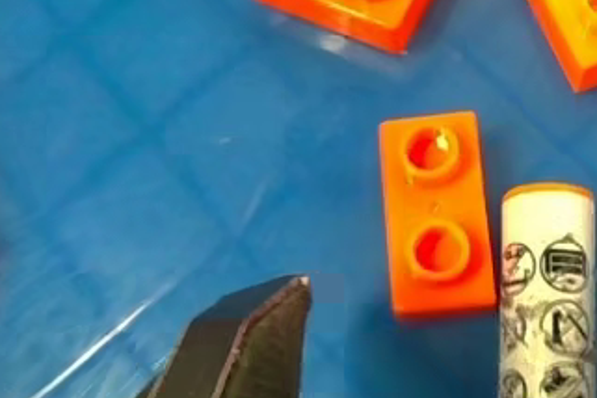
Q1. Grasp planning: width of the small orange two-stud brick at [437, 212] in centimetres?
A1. 1.6 centimetres

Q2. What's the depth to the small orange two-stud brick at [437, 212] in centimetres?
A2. 11.8 centimetres

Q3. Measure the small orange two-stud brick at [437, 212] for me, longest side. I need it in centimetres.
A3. 3.3 centimetres

